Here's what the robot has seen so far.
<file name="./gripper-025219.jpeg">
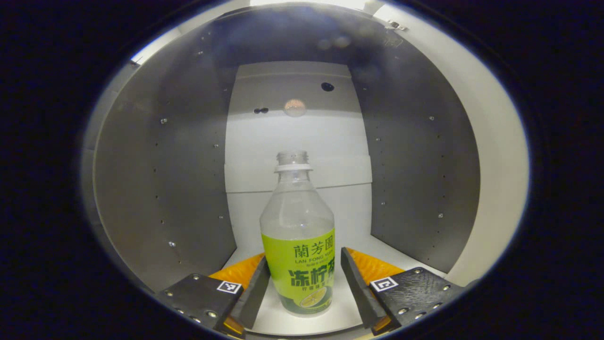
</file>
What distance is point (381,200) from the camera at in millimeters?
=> 320 mm
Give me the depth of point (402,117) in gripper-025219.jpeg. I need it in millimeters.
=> 222 mm
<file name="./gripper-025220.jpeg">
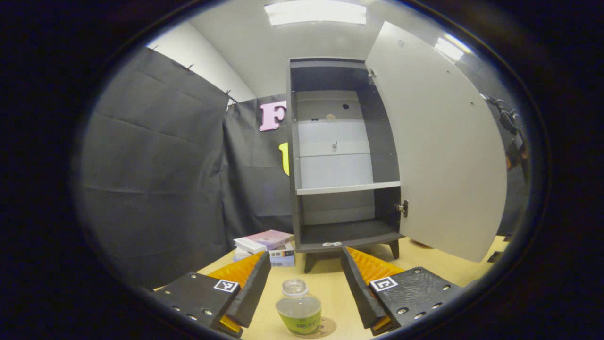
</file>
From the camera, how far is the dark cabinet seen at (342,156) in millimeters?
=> 741 mm
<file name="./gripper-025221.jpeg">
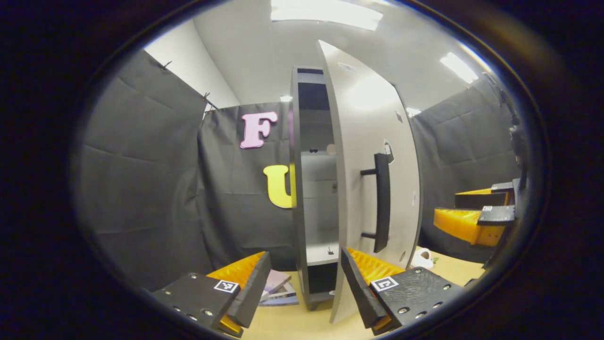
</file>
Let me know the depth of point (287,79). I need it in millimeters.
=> 2107 mm
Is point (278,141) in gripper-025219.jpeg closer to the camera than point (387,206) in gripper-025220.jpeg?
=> yes
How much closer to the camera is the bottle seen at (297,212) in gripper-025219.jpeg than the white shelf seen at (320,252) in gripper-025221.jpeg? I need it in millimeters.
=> 289 mm
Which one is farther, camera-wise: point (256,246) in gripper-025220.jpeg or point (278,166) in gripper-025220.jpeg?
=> point (278,166) in gripper-025220.jpeg
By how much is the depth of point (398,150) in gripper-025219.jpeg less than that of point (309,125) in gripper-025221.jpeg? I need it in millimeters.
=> 442 mm
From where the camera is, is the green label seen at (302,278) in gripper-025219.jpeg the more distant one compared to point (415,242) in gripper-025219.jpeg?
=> no
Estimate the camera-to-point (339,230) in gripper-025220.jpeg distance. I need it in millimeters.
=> 591 mm
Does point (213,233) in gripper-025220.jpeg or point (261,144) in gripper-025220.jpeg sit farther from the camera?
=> point (261,144) in gripper-025220.jpeg
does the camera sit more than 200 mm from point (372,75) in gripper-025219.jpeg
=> yes
